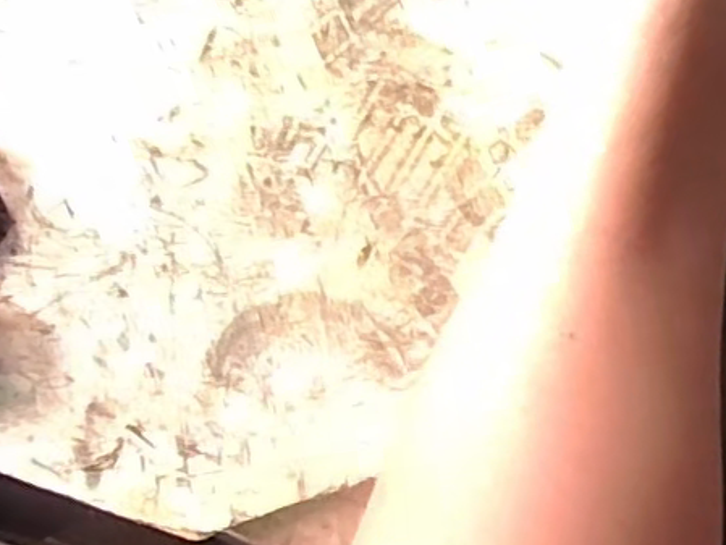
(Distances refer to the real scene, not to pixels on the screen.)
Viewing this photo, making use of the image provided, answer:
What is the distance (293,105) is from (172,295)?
0.127 m

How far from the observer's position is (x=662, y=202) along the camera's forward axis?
20.8cm

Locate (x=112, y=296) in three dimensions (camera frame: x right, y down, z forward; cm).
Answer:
(-14.2, 1.4, 54.6)

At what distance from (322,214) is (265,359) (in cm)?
8.8

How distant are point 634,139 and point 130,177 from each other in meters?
0.394

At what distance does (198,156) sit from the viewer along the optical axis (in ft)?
1.784

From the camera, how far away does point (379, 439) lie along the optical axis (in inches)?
20.61

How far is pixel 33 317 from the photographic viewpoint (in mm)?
548

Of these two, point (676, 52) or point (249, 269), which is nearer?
point (676, 52)

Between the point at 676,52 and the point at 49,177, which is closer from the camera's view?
the point at 676,52

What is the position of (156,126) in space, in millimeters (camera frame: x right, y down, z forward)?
(-118, -83, 547)

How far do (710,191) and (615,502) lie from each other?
0.080 meters

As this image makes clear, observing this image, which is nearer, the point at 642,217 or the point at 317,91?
the point at 642,217

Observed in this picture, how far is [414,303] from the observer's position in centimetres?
51.5

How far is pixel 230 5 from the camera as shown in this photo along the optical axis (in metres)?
0.538

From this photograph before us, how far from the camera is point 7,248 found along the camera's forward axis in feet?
1.824

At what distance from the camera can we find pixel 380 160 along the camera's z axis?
522mm

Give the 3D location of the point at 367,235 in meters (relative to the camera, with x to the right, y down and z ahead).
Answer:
(0.003, -0.021, 0.522)

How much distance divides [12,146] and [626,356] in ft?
1.504

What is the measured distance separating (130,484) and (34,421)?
65mm

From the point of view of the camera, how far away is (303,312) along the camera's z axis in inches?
20.85
